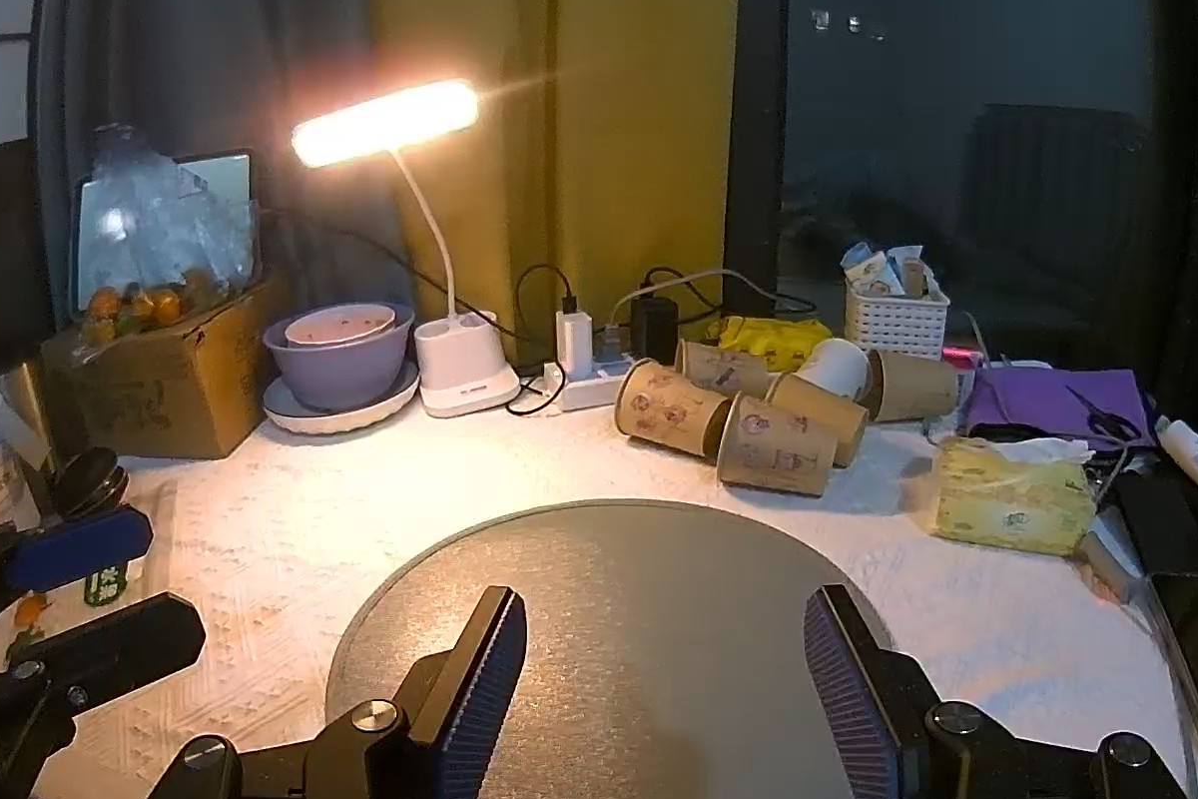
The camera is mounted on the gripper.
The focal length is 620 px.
Q: Which side of the brown paper cup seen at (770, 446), right or left from the camera's view, is nearer to the desk lamp for a hand to reach in?
A: left
Q: If the desk lamp is dragged toward the brown paper cup, which side of the desk lamp leads, right or left?
A: right
Q: If you had to point to where the white basket seen at (908, 325) is, would you point left or right of centre?
A: right
